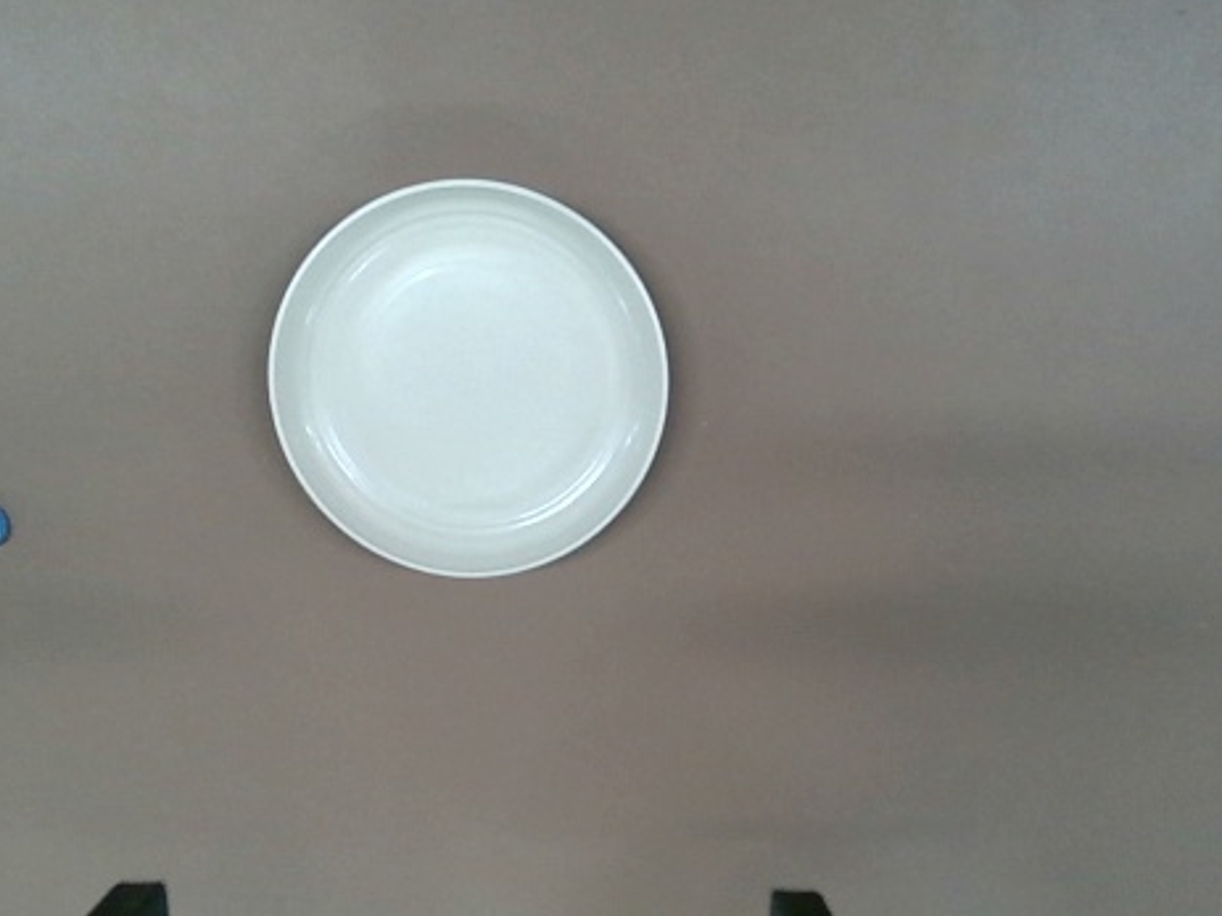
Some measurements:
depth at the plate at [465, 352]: 20.7 inches
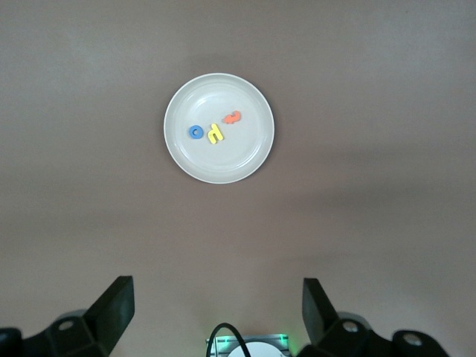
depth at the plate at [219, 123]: 21.1 inches
